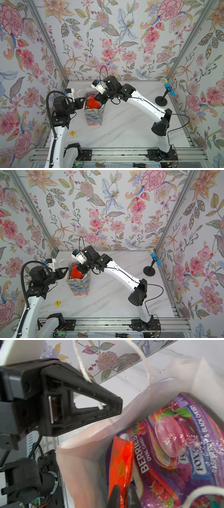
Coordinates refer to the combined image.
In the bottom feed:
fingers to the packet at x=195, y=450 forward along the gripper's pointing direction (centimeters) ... 5.5
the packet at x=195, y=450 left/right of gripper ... right
